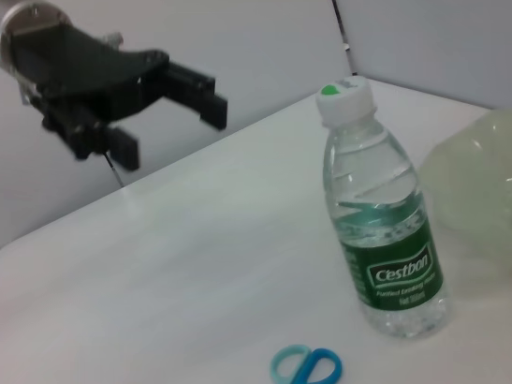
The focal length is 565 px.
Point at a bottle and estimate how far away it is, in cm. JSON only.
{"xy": [385, 244], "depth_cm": 35.1}
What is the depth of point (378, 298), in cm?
37.6
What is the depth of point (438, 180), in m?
0.454
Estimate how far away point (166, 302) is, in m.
0.531
